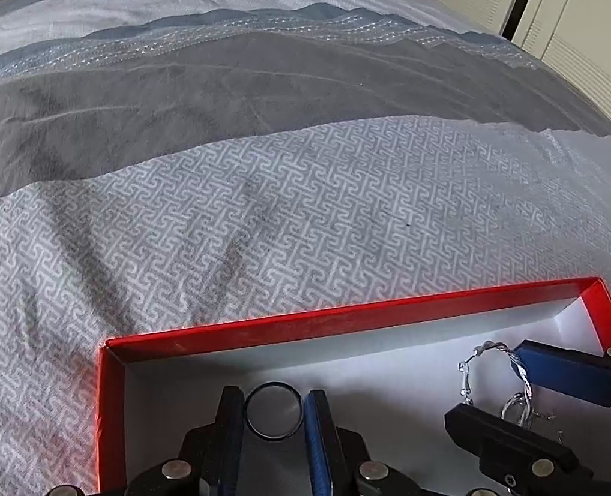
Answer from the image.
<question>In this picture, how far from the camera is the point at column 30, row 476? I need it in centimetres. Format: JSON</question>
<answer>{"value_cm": 7.5}</answer>
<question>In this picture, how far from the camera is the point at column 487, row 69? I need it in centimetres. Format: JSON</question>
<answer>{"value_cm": 35.4}</answer>
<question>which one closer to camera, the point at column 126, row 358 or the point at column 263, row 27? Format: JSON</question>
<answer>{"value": "point at column 126, row 358"}</answer>
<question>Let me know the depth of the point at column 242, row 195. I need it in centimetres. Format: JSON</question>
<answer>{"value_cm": 16.1}</answer>
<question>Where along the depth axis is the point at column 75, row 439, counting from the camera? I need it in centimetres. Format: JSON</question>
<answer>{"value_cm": 8.8}</answer>
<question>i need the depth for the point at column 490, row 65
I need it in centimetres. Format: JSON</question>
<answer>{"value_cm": 37.2}</answer>
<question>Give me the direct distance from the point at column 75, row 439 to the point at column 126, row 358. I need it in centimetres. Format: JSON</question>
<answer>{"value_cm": 3.6}</answer>
